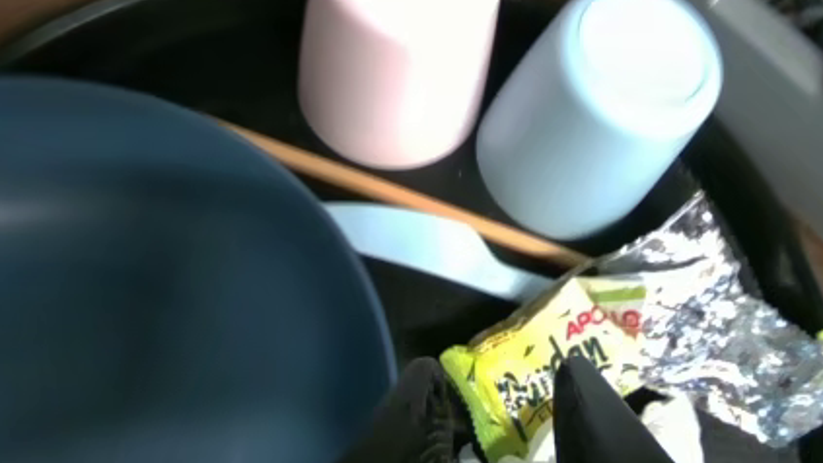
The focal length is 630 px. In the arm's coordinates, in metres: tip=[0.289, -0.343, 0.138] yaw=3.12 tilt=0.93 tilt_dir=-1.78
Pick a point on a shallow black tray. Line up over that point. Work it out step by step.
Shallow black tray: pixel (189, 39)
Where the gripper would land: (398, 432)
Offset right in the picture ≈ -0.095 m
Offset up in the picture ≈ 0.143 m
Picture right, in the arm's axes = (cos(yaw), sin(yaw)) = (cos(3.12), sin(3.12)) = (-1.000, 0.022)
Picture up, in the arm's axes = (-sin(yaw), cos(yaw)) = (-0.022, -1.000)
Move = offset right · picture right + offset up · picture up = -0.095 · (-1.000, 0.022) + 0.143 · (-0.022, -1.000) = (0.092, -0.145) m
Goal = tip + move = (0.289, -0.343) + (0.092, -0.145) = (0.381, -0.488) m
Distance to move = √(0.092² + (-0.145)²) = 0.172 m
Lined up before the move (within 0.02 m)? 0.172 ≥ 0.02, so no
